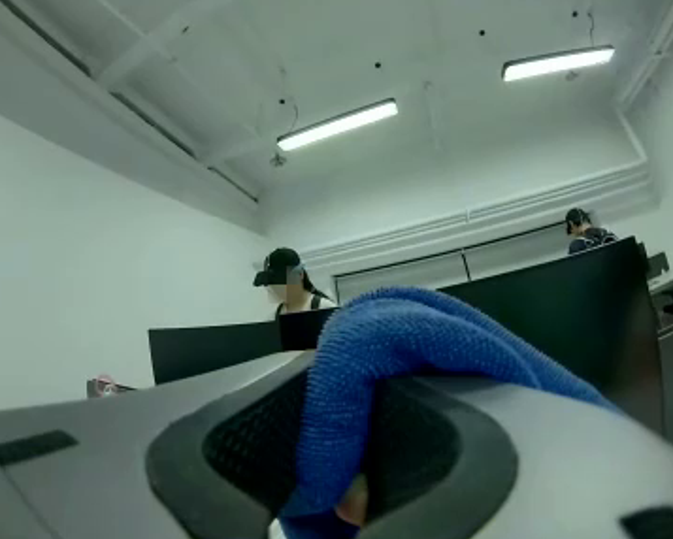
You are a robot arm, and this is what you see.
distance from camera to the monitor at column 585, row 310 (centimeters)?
Approx. 33.9 cm
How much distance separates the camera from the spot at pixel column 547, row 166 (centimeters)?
Approx. 274.4 cm
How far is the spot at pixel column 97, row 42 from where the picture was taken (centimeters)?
Approx. 155.3 cm
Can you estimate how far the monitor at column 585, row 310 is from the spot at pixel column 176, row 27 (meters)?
Approx. 2.724 m
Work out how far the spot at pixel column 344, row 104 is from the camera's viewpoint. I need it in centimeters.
Approx. 258.0 cm
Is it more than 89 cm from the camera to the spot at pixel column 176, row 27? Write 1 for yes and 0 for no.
1
